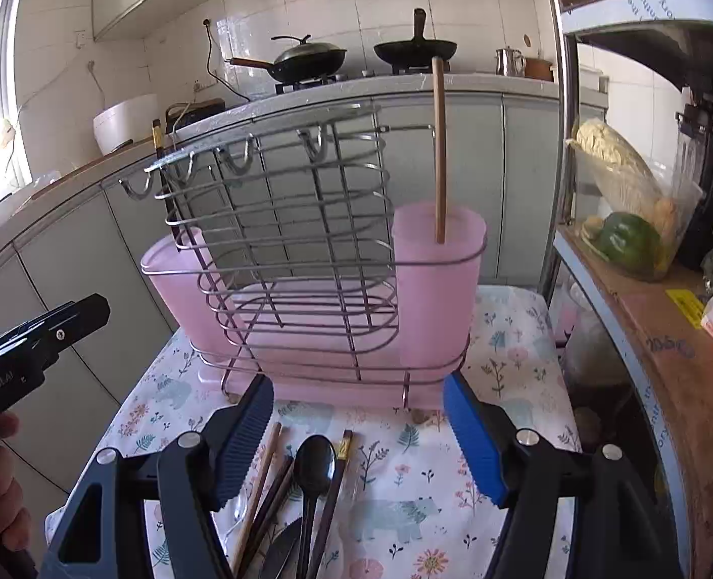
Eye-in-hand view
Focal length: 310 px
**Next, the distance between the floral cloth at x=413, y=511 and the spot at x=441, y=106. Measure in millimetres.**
approximately 285 millimetres

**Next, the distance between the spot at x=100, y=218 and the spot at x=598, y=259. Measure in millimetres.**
approximately 1178 millimetres

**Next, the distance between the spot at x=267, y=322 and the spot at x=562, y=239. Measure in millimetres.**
approximately 483 millimetres

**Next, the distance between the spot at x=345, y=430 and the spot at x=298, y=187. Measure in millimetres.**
approximately 902 millimetres

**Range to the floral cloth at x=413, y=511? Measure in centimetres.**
approximately 18.4 centimetres

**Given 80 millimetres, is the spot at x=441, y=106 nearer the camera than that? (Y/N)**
N

